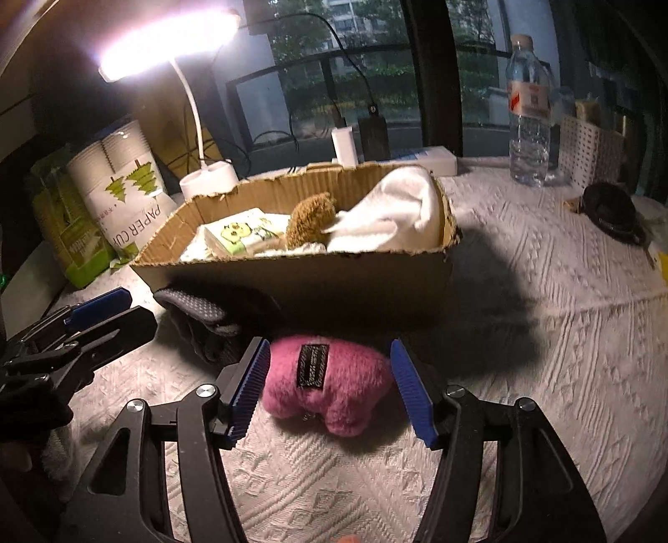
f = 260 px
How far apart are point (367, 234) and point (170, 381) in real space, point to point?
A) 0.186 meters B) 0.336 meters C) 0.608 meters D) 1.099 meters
A
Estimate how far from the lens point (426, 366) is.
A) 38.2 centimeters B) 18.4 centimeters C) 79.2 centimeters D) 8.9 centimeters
D
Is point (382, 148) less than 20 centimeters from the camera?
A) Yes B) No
B
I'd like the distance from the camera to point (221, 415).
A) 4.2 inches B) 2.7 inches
B
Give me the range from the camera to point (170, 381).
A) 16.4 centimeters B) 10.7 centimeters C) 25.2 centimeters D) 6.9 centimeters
A
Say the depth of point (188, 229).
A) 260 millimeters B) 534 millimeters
A
